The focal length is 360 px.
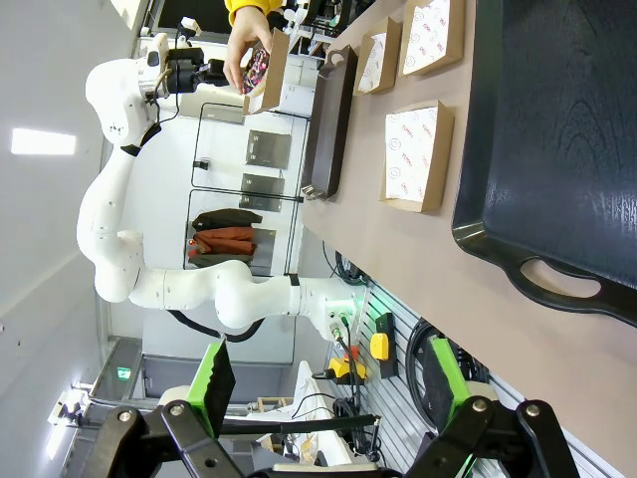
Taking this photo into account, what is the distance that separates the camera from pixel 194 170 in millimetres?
4067

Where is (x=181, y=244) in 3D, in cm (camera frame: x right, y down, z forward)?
(-165.7, -2.9, 413.4)

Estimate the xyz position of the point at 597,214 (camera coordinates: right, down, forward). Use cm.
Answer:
(21.6, -2.5, 22.1)

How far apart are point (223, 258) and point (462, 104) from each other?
388.7 cm

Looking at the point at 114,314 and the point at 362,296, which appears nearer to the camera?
the point at 362,296

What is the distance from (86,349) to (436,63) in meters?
4.168

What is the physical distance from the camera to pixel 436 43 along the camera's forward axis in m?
0.447

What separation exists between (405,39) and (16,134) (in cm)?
246.3

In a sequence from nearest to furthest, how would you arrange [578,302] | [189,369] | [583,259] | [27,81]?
1. [578,302]
2. [583,259]
3. [27,81]
4. [189,369]

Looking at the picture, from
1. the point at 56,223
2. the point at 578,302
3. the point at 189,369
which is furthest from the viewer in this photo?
the point at 189,369

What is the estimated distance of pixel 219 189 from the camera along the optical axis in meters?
4.173

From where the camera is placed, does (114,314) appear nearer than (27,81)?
No

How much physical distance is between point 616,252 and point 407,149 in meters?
0.352

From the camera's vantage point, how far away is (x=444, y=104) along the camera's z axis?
449mm

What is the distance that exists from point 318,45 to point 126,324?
4.045 metres

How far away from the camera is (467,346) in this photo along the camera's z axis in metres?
0.373

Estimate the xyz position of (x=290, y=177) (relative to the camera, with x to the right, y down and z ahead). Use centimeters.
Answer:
(-36.0, -85.1, 438.6)

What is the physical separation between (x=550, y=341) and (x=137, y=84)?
727 mm

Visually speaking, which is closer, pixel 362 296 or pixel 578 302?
pixel 578 302

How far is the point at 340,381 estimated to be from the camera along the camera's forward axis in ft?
2.990

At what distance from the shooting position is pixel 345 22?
8.909ft

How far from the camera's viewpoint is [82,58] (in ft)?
7.782

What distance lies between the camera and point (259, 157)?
13.955 feet
